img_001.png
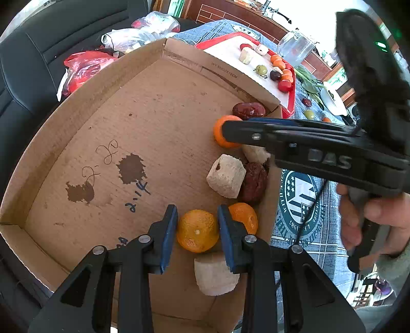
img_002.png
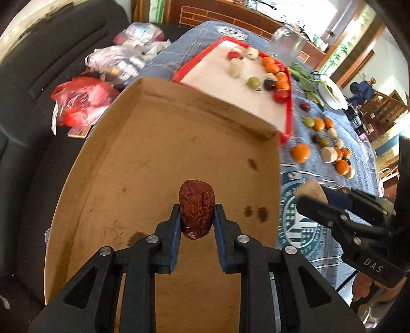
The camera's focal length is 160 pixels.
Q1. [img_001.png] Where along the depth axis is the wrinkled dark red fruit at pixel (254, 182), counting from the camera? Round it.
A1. about 14 centimetres

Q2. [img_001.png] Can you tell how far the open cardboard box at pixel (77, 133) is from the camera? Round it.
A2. about 12 centimetres

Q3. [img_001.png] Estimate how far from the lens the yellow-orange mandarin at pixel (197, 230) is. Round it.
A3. about 10 centimetres

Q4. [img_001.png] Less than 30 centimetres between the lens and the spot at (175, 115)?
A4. yes

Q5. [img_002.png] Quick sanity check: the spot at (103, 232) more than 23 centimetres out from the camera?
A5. no

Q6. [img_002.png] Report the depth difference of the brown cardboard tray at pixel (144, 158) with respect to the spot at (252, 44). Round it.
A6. about -22 centimetres

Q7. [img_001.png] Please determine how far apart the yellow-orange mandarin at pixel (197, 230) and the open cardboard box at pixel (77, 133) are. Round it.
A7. about 14 centimetres

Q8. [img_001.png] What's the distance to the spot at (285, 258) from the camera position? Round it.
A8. about 6 centimetres

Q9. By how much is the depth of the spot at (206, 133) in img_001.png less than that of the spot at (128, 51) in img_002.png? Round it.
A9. 35 centimetres

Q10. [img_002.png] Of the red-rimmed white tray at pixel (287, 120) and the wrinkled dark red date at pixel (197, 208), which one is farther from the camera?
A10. the red-rimmed white tray

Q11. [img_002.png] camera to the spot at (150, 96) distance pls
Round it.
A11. about 20 centimetres

